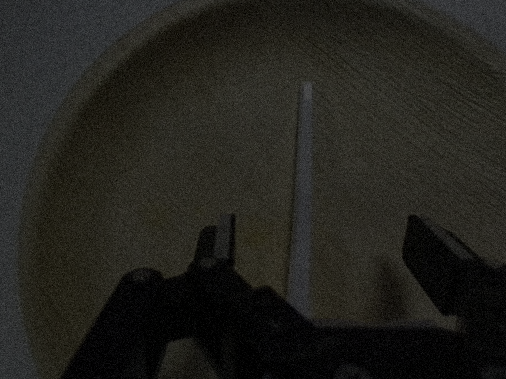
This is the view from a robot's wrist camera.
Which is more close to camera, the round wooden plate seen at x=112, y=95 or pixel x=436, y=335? pixel x=436, y=335
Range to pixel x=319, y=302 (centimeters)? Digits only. 19.1
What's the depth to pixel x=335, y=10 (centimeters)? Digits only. 18.9
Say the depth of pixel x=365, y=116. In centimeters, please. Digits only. 19.8
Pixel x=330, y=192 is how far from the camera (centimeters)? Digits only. 19.7
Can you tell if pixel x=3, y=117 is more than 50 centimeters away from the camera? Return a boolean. False
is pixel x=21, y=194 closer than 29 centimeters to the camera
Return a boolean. True
